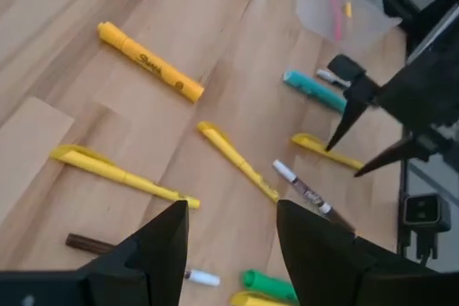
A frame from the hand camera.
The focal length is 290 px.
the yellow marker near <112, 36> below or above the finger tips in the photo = Above.
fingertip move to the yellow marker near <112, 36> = Left: 11 centimetres, up: 8 centimetres, forward: 22 centimetres.
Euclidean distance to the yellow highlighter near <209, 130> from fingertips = 20 centimetres.
